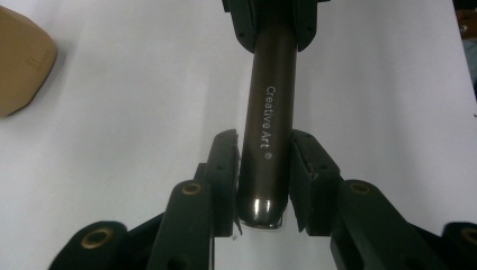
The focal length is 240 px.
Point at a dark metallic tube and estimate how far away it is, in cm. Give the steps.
Position in the image: (262, 194)
Opposite edges: (247, 111), (291, 116)
Size in pixels = √((291 − 247)² + (116 − 111)²) = 44 px
Actual size ≈ 1.6 cm
Distance = focal length × actual size ÷ size in pixels = 240 × 1.6 ÷ 44 = 8.7 cm
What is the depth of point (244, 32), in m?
0.091
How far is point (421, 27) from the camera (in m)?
0.167
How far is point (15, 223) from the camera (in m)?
0.152
